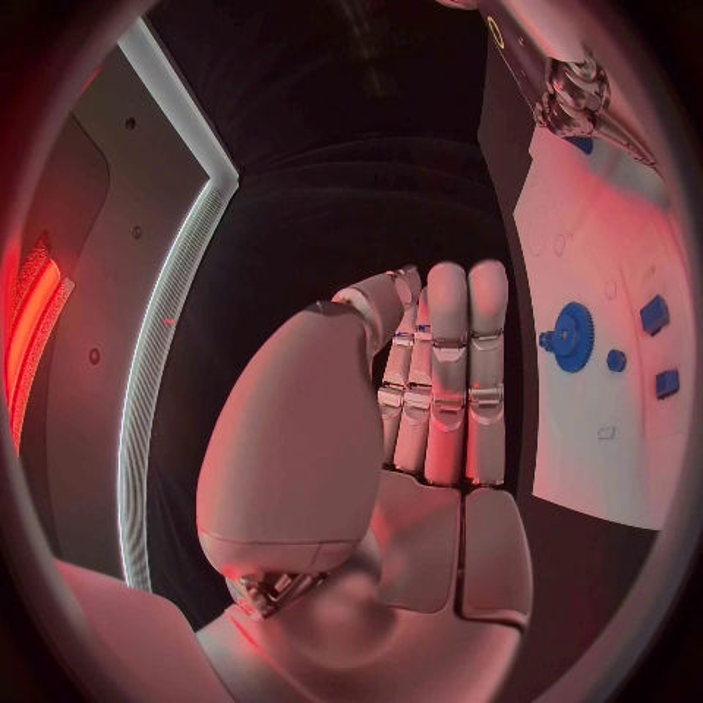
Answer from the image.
3D distance between the spot at pixel (358, 151) and the spot at pixel (293, 135): 58.7cm
3D distance between the spot at pixel (240, 290) and the spot at pixel (195, 198): 103.1cm
3D distance between the spot at pixel (501, 198) and the spot at pixel (182, 441): 146.7cm
the spot at pixel (195, 198) camera range: 108.5cm
